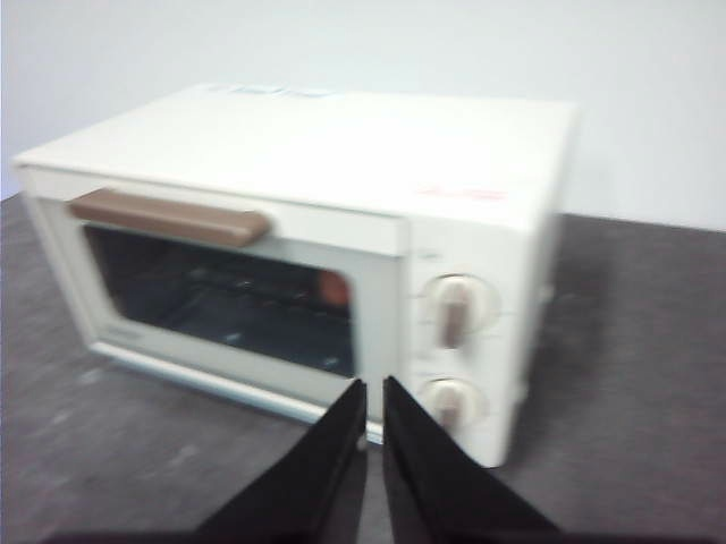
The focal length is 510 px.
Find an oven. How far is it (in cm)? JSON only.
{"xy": [305, 226], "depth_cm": 28.8}
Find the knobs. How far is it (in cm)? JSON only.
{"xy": [456, 308], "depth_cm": 25.4}
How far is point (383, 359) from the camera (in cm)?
32.1
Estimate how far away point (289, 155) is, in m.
0.33
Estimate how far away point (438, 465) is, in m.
0.08
